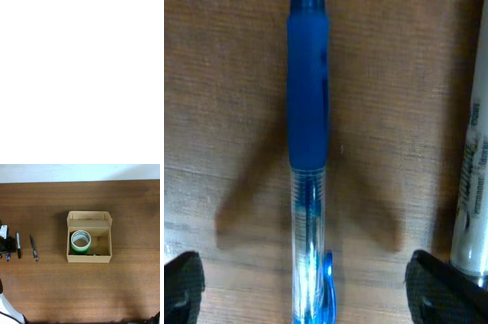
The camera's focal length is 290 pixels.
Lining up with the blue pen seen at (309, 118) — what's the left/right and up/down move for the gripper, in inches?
right: 0.0 in, up: 1.9 in

